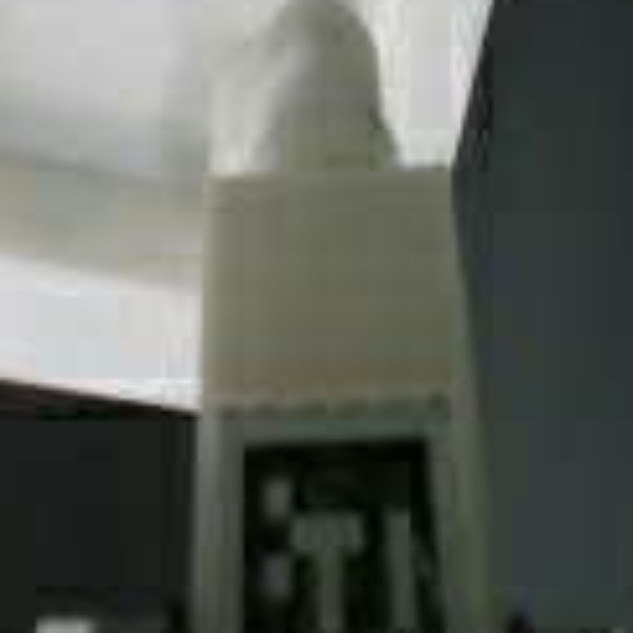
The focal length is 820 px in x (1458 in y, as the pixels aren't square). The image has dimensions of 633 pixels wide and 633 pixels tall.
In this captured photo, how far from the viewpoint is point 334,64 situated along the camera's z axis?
0.109m

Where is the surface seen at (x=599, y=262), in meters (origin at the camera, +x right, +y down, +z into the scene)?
(0.094, -0.010, 0.276)

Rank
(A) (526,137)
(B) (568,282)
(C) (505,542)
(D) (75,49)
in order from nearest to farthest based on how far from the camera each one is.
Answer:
1. (D) (75,49)
2. (A) (526,137)
3. (B) (568,282)
4. (C) (505,542)

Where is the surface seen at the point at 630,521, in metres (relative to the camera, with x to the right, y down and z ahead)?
(0.125, 0.046, 0.335)

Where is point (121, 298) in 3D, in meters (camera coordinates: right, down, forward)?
(-0.054, -0.003, 0.225)

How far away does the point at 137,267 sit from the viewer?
22.5 cm

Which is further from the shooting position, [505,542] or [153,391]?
[505,542]

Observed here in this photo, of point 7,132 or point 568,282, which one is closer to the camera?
point 7,132

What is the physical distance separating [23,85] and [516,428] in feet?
0.606

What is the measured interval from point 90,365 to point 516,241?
0.447 feet

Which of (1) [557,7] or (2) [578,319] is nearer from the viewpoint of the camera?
(1) [557,7]

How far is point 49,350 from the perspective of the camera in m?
0.229

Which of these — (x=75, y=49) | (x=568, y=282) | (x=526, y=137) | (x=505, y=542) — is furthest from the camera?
(x=505, y=542)

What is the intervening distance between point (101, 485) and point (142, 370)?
2.89 inches

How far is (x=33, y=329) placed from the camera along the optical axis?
8.89 inches

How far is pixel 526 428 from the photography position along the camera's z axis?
0.307 meters

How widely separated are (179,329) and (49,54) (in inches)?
2.19

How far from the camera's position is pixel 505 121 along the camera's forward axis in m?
0.249

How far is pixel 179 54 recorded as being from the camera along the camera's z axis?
8.92 inches

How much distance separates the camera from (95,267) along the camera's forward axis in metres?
0.222

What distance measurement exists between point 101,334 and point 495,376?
0.460 ft

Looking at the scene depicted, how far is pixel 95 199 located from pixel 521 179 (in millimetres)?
130

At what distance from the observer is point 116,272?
223mm
